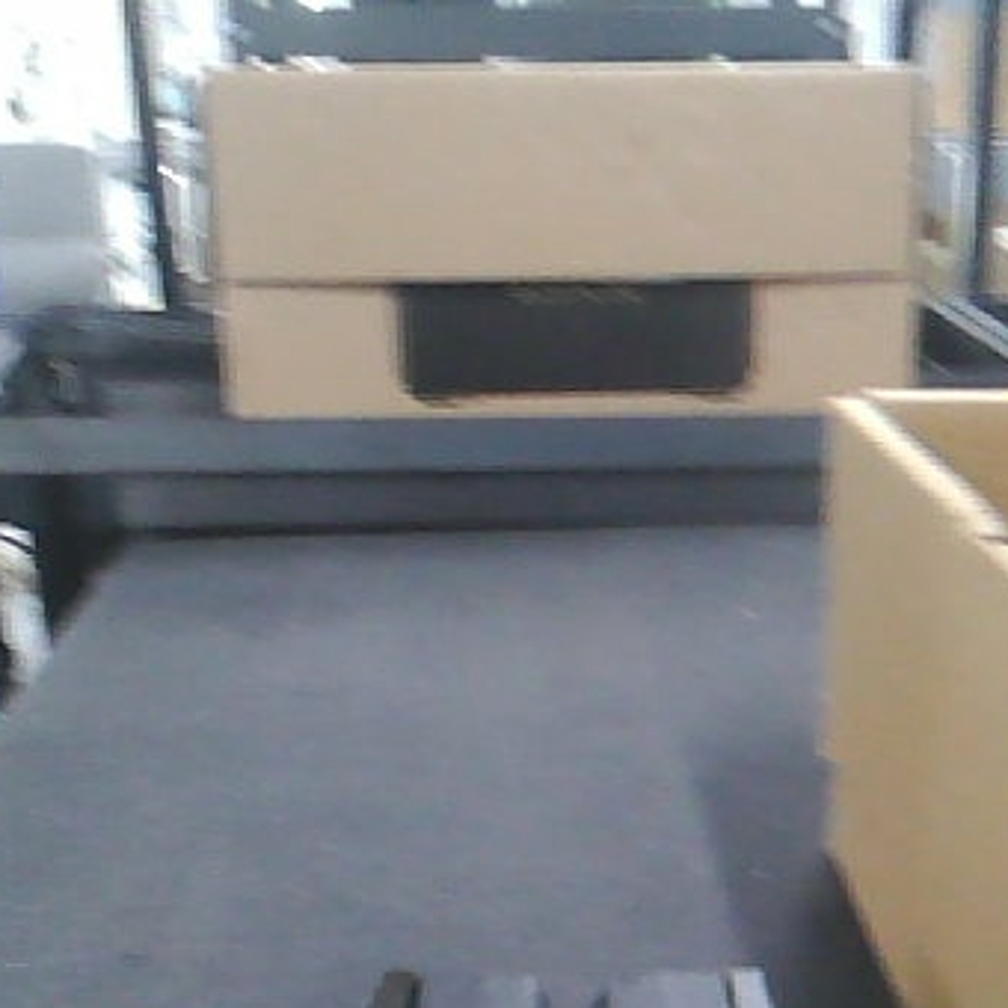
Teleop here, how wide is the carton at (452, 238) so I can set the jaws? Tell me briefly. Something like 9.2 inches.
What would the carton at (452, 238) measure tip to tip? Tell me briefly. close to 19.6 inches
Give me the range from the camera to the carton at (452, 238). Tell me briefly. 40.0 inches.
